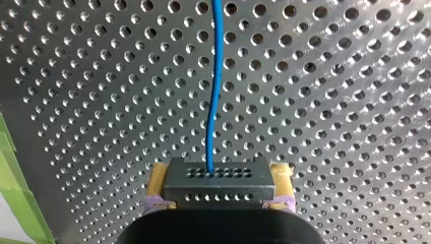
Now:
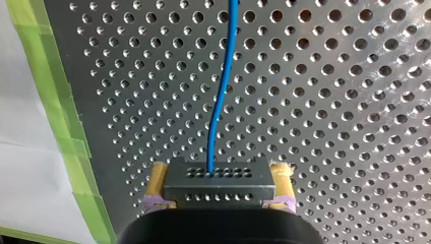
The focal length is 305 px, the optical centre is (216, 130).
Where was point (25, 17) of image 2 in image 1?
out of view
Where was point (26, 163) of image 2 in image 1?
out of view
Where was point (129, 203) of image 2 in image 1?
[62, 199]
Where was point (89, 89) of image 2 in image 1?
[7, 78]
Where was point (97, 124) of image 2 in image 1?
[18, 115]
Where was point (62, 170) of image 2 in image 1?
out of view
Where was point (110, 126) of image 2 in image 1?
[33, 118]
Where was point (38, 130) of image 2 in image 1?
out of view
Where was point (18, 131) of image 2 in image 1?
out of view
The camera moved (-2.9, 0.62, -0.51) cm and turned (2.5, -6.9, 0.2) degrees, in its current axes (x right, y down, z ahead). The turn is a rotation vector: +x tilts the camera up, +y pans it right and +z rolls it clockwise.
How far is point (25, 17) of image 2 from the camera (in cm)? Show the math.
In image 1: out of view, so can't triangulate
Estimated depth ≈ 27.8 cm
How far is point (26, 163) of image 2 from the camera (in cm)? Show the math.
In image 1: out of view, so can't triangulate
Estimated depth ≈ 40.9 cm
